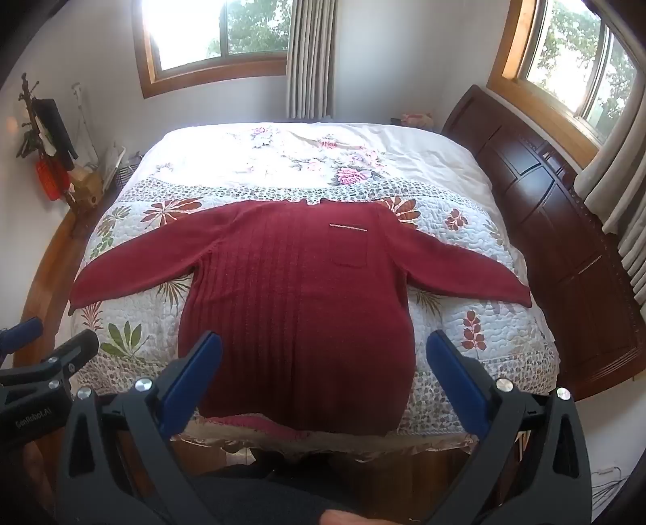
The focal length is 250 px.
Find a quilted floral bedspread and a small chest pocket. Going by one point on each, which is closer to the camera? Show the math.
Quilted floral bedspread: at (418, 174), depth ≈ 98.1 cm
Small chest pocket: at (346, 239), depth ≈ 51.7 cm
Comparison: 51.7 < 98.1
Answer: small chest pocket
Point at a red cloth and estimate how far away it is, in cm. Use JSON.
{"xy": [301, 288], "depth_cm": 44.2}
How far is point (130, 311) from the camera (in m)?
0.406
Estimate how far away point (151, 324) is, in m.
0.413
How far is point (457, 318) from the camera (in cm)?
51.0
